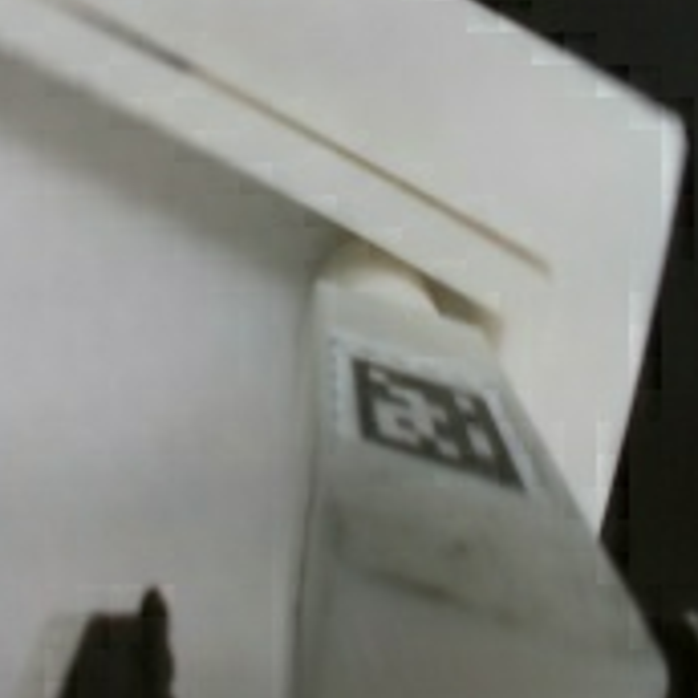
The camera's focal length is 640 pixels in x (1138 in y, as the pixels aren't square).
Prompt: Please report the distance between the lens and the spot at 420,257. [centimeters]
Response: It's 11.9 centimeters away.

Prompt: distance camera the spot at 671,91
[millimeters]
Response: Roughly 145 millimeters.

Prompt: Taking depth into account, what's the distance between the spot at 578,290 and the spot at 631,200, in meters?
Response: About 0.013 meters, straight-line.

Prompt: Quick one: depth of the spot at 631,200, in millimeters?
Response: I'd estimate 119 millimeters.

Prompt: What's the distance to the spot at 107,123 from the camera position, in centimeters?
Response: About 13.7 centimeters.

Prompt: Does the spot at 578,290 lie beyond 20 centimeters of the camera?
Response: No.

